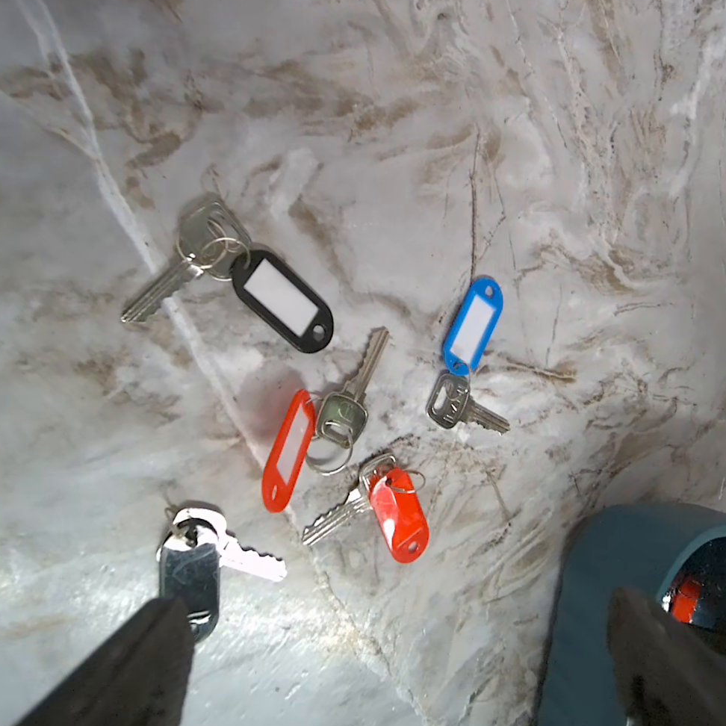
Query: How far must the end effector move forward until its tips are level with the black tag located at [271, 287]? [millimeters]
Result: Approx. 124 millimeters.
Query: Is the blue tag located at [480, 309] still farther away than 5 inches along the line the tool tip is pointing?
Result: Yes.
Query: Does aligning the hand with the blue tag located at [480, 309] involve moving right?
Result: Yes.
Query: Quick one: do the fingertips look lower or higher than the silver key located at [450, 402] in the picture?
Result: Lower.
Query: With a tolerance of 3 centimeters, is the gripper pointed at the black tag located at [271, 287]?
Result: No.
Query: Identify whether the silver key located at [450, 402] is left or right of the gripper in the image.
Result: Right.
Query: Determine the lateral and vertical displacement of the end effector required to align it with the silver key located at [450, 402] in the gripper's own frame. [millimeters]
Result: 25 millimeters right, then 52 millimeters down.
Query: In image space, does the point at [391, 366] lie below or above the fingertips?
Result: Above.
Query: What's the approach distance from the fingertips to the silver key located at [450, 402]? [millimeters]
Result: Approx. 146 millimeters.
